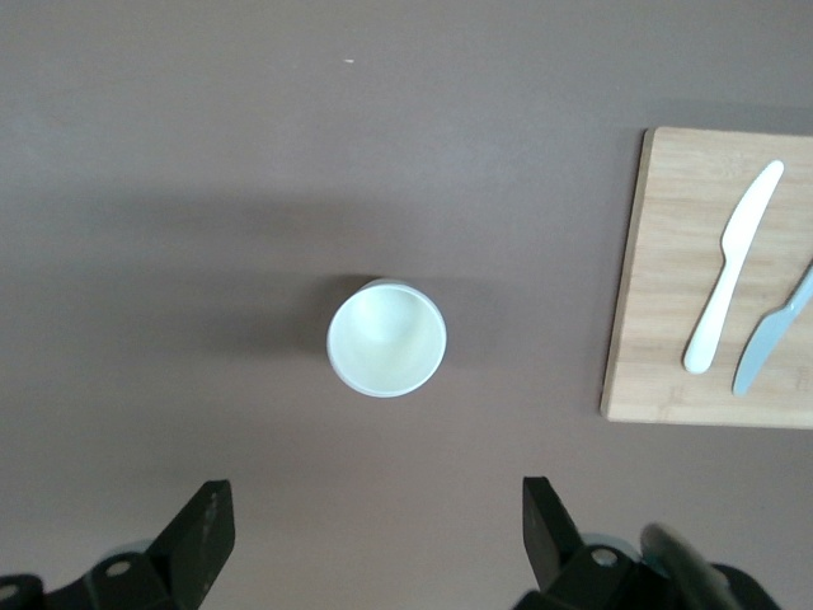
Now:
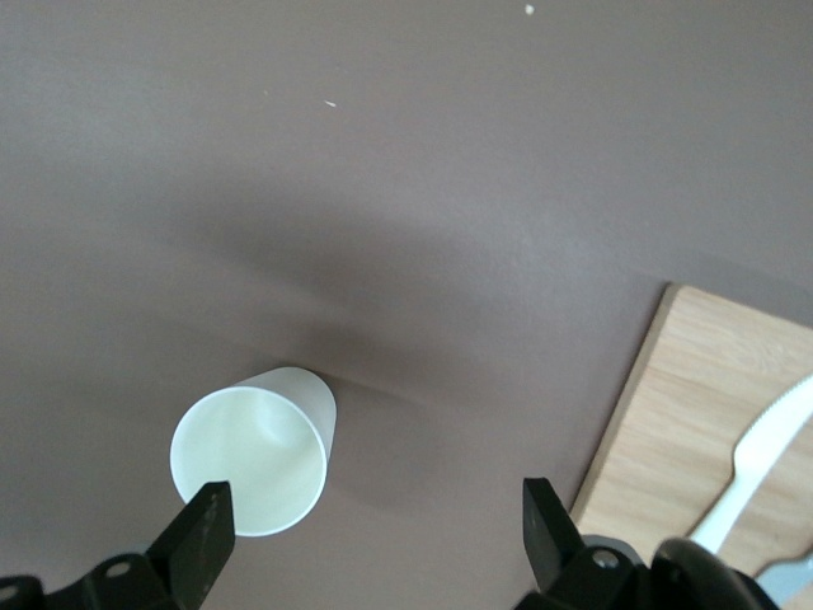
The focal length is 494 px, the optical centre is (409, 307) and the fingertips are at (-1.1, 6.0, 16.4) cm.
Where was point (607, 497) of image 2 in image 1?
[638, 304]
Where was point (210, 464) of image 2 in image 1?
[351, 361]
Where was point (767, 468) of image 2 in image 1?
[747, 247]
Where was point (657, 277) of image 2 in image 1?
[635, 127]
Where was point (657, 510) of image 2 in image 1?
[676, 302]
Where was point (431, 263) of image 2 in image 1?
[460, 167]
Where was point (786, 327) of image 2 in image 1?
[740, 137]
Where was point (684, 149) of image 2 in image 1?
[633, 19]
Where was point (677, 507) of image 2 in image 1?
[690, 296]
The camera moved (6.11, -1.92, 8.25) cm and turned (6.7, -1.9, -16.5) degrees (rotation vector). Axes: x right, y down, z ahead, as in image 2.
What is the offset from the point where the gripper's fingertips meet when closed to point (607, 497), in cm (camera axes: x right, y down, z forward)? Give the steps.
In image 1: (638, 304)
Lens distortion: small
Corrected for the turn = (638, 304) rotated by (-6.7, 1.9, 16.5) degrees = (644, 431)
Disparity in y = 431 − 497 = -66 px
Pixels from centre = 431 − 307 = 124 px
Depth = (focal length × move down − pixels from centre × move ahead) ÷ disparity = (494 × (-1.92) − 124 × 8.25) ÷ (-66) = (-948.48 − 1023) ÷ (-66) = -1971.48 ÷ (-66) = 29.9 cm
Right of the camera ≈ 12.1 cm
Down from the camera ≈ 11.6 cm
Offset = (right, down, depth) − fingertips = (12.1, 11.6, 29.9) − (-1.1, 6.0, 16.4) = (13.2, 5.6, 13.5) cm
Would the fingertips close on that exact spot? no
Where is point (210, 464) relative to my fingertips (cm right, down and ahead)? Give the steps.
In image 1: (351, 361)
Lens distortion: small
Corrected for the turn = (351, 361) rotated by (-6.7, 1.9, 16.5) degrees = (345, 403)
Disparity in x = 345 − 210 = 135 px
Pixels from centre = 345 − 409 = -64 px
Depth = (focal length × move right − pixels from centre × move ahead) ÷ disparity = (494 × 6.11 − (-64) × 8.25) ÷ 135 = (3018.34 − (-528)) ÷ 135 = 3546.34 ÷ 135 = 26.3 cm
Right of the camera ≈ -10.7 cm
Down from the camera ≈ 8.5 cm
Offset = (right, down, depth) − fingertips = (-10.7, 8.5, 26.3) − (-1.1, 6.0, 16.4) = (-9.6, 2.5, 9.9) cm
Would the fingertips close on that exact spot? no
